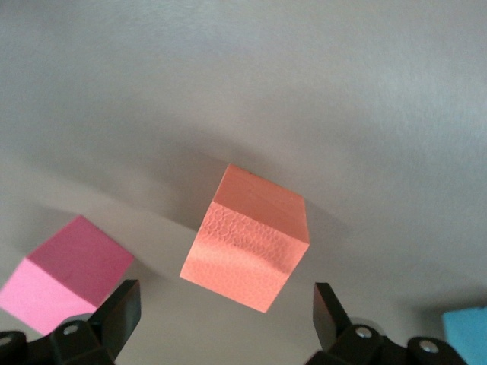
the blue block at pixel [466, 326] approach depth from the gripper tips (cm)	6
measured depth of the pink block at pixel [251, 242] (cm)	16
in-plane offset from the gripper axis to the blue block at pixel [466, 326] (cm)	18 right, 5 down
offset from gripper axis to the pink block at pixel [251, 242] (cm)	1 right, 3 up
